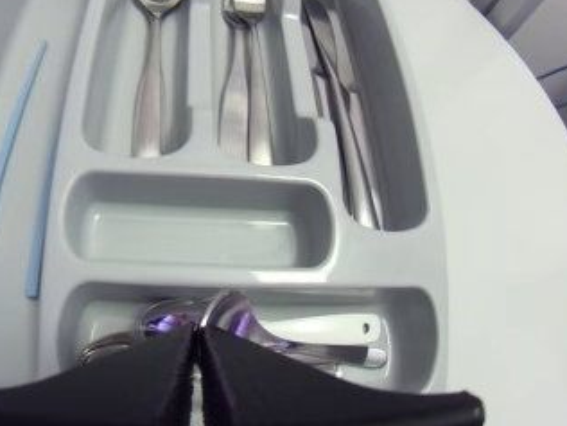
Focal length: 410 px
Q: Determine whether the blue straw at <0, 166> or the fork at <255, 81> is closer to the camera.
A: blue straw
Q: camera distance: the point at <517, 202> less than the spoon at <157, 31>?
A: No
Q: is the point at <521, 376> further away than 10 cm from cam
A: Yes
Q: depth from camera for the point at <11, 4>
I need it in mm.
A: 220
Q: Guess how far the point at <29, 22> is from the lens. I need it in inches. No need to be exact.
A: 10
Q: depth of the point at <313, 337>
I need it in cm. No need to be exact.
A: 21
